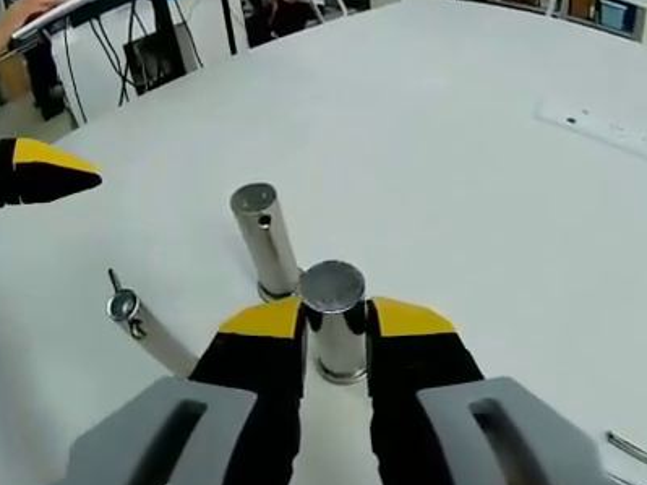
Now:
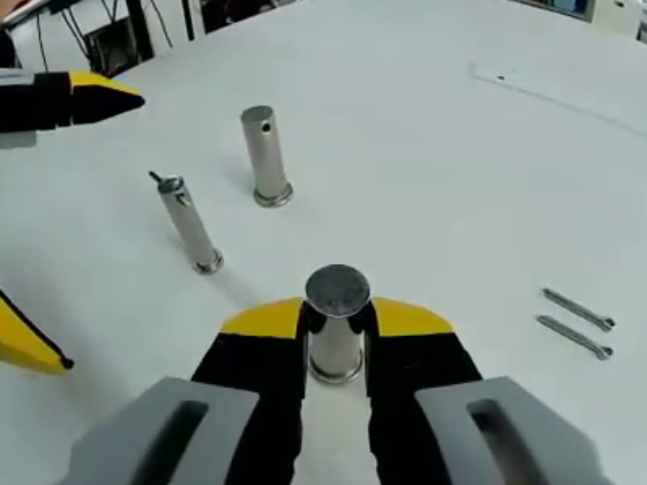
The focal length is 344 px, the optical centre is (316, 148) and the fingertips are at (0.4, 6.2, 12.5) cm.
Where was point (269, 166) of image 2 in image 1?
[280, 259]
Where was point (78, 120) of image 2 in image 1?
[28, 200]
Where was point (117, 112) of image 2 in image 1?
[75, 190]
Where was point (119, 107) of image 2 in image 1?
[75, 185]
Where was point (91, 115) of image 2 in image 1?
[43, 194]
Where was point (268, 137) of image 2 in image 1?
[270, 229]
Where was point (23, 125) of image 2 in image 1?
out of view
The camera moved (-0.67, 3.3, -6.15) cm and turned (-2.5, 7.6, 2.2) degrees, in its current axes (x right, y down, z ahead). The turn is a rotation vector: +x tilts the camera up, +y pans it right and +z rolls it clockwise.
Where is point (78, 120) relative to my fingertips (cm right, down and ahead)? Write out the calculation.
In image 1: (28, 200)
Lens distortion: too large to triangulate
Depth by eye: about 15.5 cm
Right of the camera: about -13.1 cm
Down from the camera: about -1.5 cm
Offset = (right, down, depth) - fingertips = (-13.1, -1.5, 15.5) - (0.4, 6.2, 12.5) = (-13.5, -7.7, 3.0) cm
Between the fingers? no
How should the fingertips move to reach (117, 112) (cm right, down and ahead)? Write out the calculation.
In image 1: (75, 190)
Lens distortion: too large to triangulate
Depth by eye: about 17.2 cm
Right of the camera: about -11.4 cm
Down from the camera: about -2.0 cm
Offset = (right, down, depth) - fingertips = (-11.4, -2.0, 17.2) - (0.4, 6.2, 12.5) = (-11.8, -8.2, 4.7) cm
Between the fingers? no
